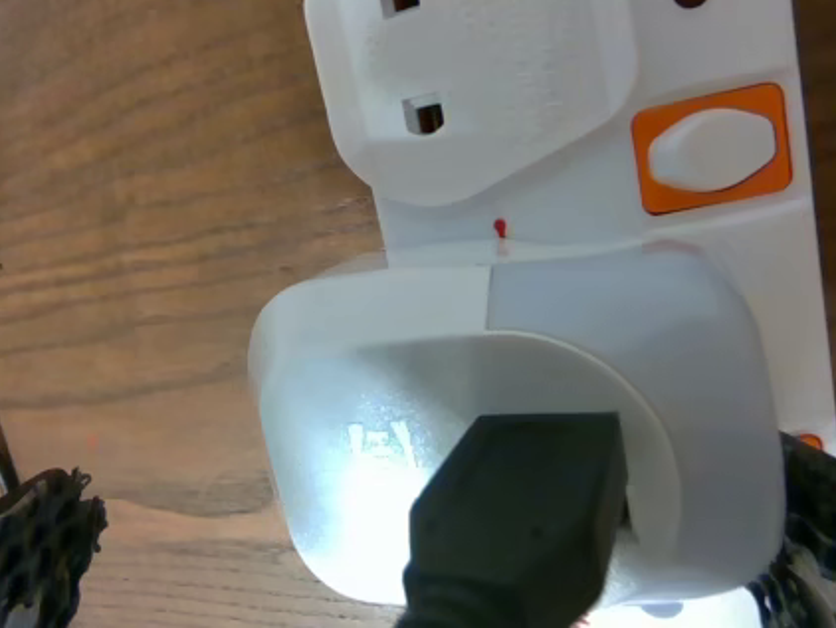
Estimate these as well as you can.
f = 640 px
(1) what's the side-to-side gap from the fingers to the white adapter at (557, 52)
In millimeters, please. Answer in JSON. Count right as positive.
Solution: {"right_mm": 25}
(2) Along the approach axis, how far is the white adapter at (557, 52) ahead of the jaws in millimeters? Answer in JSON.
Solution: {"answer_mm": 24}
